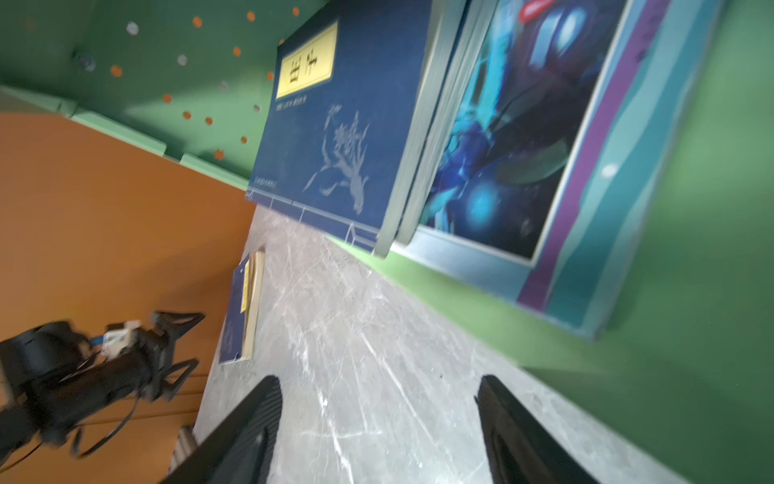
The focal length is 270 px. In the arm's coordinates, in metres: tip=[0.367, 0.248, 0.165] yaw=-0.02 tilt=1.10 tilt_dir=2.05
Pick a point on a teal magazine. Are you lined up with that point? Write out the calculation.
Teal magazine: at (523, 146)
Going straight down, the gripper lands at: (519, 378)
Error right in the image: about 0.059 m
Error up in the image: about 0.078 m
Image right, in the arm's axes = (cos(yaw), sin(yaw)) = (cos(-0.02), sin(-0.02)) = (1.000, -0.020)
Image up, in the arm's axes = (-sin(yaw), cos(yaw)) = (0.020, 1.000)
Move = error right * image right + error up * image up = 0.059 * (1.000, -0.020) + 0.078 * (0.020, 1.000) = (0.061, 0.077) m
New position = tip + move = (0.367, 0.248) + (0.061, 0.077) = (0.428, 0.325) m
Distance to move = sqrt(0.061^2 + 0.077^2) = 0.098 m
Lined up (within 0.02 m)? 0.098 >= 0.02, so no
